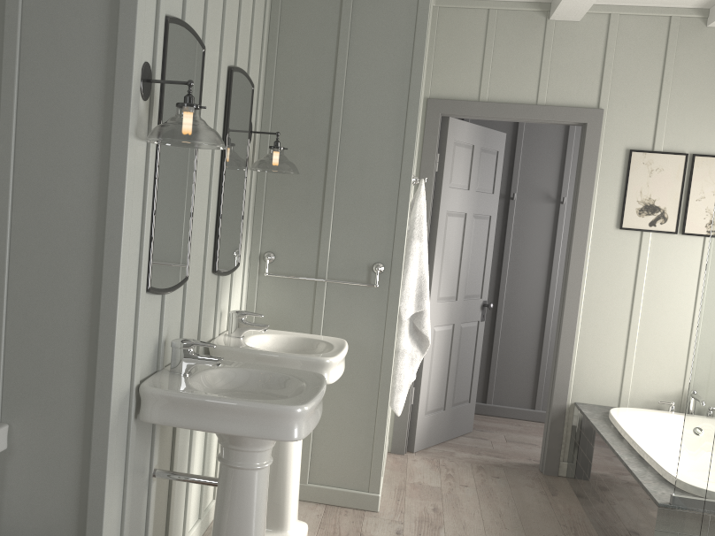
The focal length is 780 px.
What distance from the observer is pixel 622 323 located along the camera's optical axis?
4.80 metres

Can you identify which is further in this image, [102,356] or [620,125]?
[620,125]

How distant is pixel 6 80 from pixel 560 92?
11.2 feet

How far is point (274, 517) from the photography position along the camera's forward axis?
3.34m

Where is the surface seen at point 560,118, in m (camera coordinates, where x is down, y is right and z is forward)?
(-0.87, 1.17, 4.72)

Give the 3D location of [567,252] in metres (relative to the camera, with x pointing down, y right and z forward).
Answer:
(-0.09, 1.24, 4.83)

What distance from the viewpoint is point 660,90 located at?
4.70 metres

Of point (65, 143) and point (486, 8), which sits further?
point (486, 8)

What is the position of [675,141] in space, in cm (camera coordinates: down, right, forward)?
(-72, 181, 471)

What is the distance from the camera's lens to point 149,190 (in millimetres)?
2297

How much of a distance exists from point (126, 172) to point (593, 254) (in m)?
3.35

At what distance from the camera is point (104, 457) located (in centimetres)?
217

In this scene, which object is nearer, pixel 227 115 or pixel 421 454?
pixel 227 115

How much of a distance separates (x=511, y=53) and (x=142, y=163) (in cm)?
307

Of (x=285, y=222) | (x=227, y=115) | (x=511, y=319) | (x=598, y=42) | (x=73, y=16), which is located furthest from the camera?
(x=511, y=319)

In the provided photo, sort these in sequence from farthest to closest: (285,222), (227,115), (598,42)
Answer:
(598,42) > (285,222) > (227,115)

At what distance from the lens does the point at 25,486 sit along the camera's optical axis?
2.21 meters

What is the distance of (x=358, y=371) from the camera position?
154 inches

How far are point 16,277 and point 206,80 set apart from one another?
106 centimetres

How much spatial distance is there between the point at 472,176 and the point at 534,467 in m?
1.88

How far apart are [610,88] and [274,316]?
2.39 m

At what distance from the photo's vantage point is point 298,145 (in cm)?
385

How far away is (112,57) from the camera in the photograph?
2.11 m
